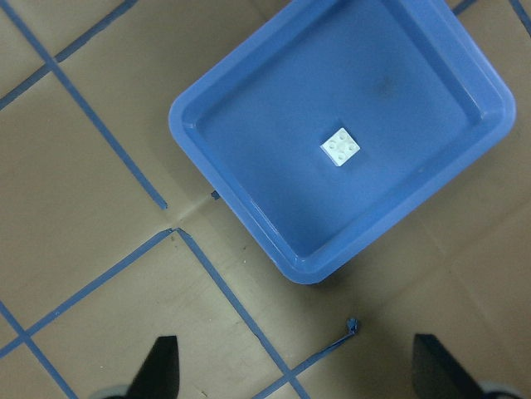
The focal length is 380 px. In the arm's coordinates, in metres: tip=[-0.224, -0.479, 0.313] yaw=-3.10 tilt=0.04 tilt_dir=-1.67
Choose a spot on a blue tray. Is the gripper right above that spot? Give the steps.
Blue tray: at (392, 71)
Going straight down, the gripper lands at: (276, 232)
Gap right in the image ≈ 0.141 m
Gap up in the image ≈ 0.194 m
Image right, in the arm's axes = (cos(yaw), sin(yaw)) = (cos(-3.10), sin(-3.10)) = (-0.999, -0.042)
Image up, in the arm's axes = (-sin(yaw), cos(yaw)) = (0.042, -0.999)
Move = gap right · image right + gap up · image up = 0.141 · (-0.999, -0.042) + 0.194 · (0.042, -0.999) = (-0.133, -0.200) m
Goal = tip + move = (-0.224, -0.479) + (-0.133, -0.200) = (-0.357, -0.679) m
Distance to move = √((-0.133)² + (-0.200)²) = 0.240 m
Lined up (within 0.02 m)? 0.240 ≥ 0.02, so no
